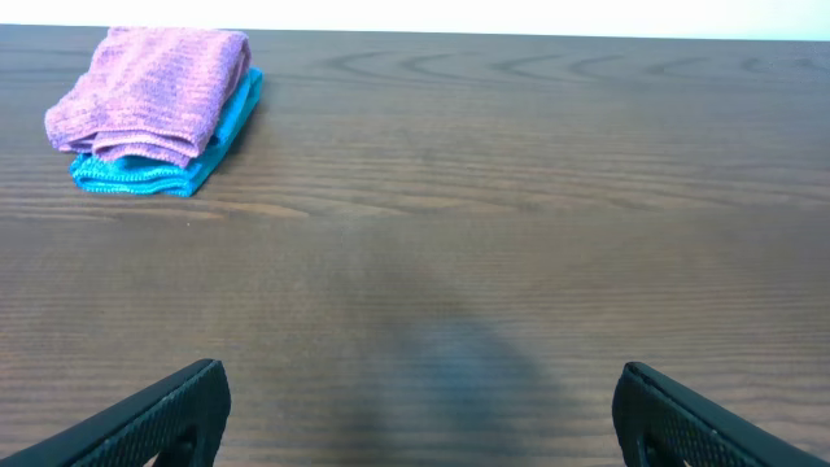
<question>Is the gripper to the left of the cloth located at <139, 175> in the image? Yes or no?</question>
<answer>No</answer>
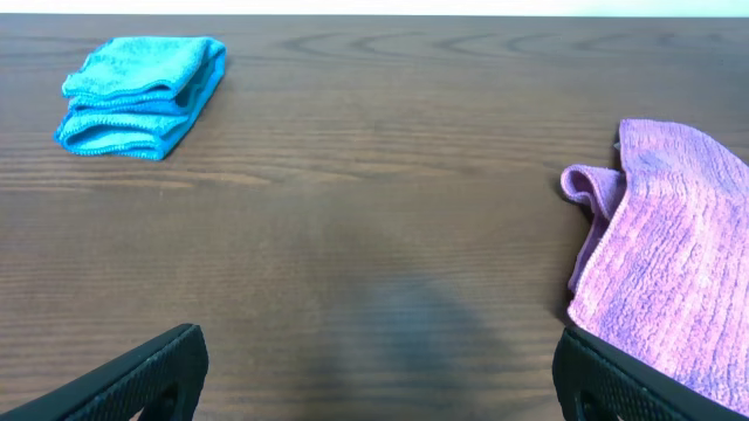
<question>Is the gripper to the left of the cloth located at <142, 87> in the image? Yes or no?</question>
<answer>No</answer>
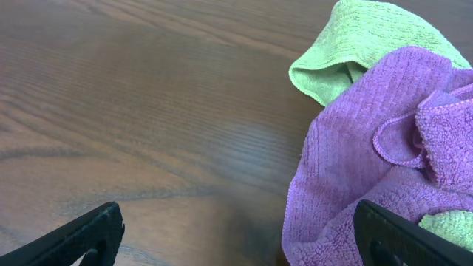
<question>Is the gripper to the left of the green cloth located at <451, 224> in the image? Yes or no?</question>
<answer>Yes</answer>
